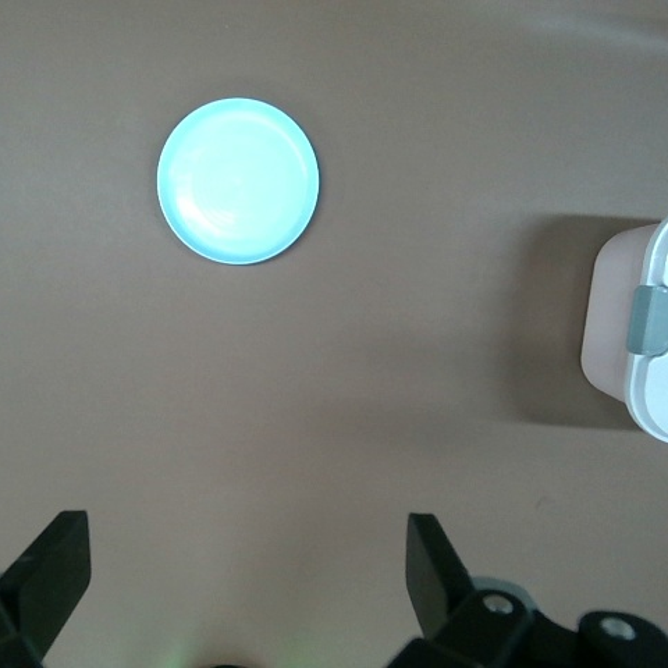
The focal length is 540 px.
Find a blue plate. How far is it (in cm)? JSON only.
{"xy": [238, 177], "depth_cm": 62.6}
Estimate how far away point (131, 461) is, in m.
0.68
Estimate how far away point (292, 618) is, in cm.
71.0
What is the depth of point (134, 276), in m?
0.65
